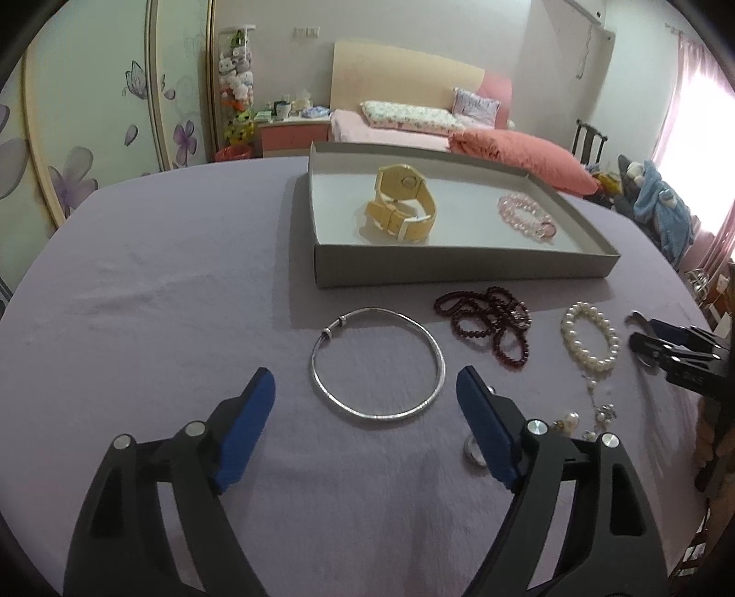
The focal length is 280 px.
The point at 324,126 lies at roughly 155 centimeters from the camera.
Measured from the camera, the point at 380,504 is 10 centimeters away.
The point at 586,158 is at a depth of 177 centimeters.
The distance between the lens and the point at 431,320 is 18 centimeters.
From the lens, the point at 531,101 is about 178 centimeters away.
